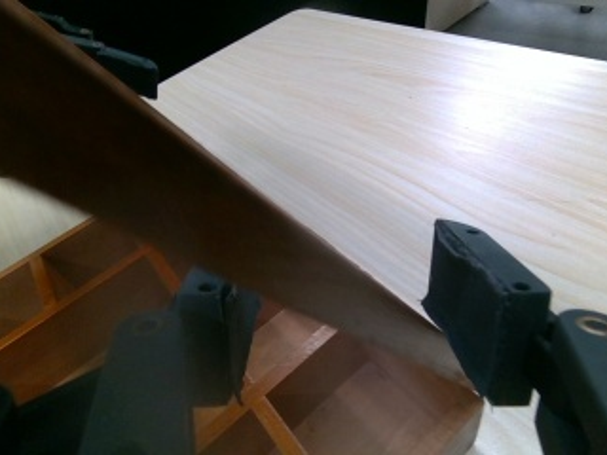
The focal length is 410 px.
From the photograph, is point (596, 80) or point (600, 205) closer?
point (600, 205)

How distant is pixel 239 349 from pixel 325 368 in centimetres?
13.5

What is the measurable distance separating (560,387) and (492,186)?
0.261 metres

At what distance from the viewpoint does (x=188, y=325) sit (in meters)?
0.071

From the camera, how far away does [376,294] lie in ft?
0.263

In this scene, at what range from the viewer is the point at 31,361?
24.0cm

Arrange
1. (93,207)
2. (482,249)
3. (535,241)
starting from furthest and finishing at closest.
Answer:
(535,241) > (482,249) > (93,207)

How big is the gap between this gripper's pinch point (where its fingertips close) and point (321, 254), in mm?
41

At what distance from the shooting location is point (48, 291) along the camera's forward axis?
255mm

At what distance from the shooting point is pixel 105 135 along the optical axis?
0.151 feet

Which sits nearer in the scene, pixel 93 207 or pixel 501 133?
pixel 93 207

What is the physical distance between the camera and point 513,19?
1833 mm

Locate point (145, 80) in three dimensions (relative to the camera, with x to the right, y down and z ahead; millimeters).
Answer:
(-102, -95, 266)

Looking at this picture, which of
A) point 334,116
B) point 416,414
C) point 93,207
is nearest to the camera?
point 93,207

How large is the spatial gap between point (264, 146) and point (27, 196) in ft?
0.882

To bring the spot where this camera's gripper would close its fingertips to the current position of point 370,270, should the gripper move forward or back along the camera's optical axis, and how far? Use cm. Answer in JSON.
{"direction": "forward", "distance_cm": 16.2}

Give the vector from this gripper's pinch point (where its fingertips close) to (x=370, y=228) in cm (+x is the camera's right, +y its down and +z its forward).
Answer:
(3.9, -0.6, 18.7)

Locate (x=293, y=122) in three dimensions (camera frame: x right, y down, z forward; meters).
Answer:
(-0.010, -0.108, 0.423)

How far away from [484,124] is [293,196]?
176 mm

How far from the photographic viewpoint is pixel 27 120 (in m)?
0.042

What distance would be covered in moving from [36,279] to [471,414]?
10.23 inches

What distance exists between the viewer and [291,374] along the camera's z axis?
187 millimetres

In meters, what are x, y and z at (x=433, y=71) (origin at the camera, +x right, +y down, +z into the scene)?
(0.137, -0.165, 0.430)

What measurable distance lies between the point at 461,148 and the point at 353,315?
29.4cm

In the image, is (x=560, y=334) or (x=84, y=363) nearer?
(x=560, y=334)

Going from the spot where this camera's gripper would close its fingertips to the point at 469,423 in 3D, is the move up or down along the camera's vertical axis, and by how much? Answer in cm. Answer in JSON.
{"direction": "down", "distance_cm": 7.3}

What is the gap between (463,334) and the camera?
0.272 ft
